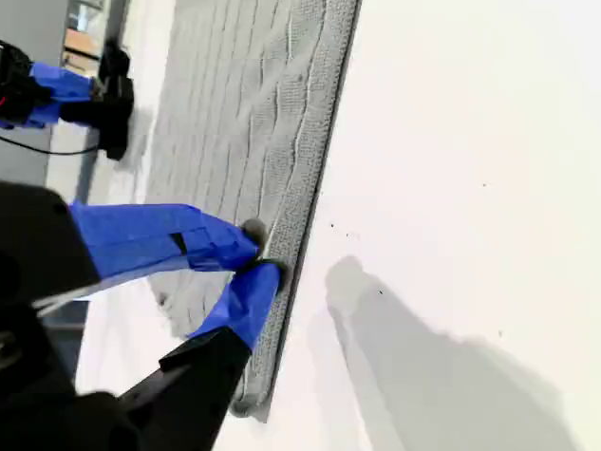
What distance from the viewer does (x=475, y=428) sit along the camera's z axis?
0.10m

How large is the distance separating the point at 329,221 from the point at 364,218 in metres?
0.02

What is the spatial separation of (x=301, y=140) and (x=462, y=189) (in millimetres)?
81

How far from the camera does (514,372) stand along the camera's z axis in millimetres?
94

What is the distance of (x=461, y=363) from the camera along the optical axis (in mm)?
104

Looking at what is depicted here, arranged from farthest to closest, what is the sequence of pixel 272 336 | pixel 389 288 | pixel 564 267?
1. pixel 272 336
2. pixel 389 288
3. pixel 564 267

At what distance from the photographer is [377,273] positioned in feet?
0.44

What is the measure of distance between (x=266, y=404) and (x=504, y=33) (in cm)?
15.7

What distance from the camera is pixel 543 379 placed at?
0.09 meters

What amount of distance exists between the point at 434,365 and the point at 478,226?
0.123 ft

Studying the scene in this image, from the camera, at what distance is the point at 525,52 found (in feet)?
0.33

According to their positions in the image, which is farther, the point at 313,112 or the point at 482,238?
the point at 313,112

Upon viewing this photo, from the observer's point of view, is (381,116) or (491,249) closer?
(491,249)

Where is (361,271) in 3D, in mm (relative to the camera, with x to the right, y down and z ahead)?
(20, 15, 140)

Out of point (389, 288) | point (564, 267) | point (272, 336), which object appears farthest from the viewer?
point (272, 336)

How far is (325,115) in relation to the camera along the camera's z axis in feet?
0.55

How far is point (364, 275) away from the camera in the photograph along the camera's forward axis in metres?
0.14

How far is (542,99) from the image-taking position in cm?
9.6

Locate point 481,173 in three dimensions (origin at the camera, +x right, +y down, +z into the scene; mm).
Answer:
(45, -13, 107)

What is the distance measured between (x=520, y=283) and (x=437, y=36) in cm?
7.5

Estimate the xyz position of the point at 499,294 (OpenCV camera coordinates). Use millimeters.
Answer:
(46, 16, 98)

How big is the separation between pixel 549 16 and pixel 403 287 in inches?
2.95
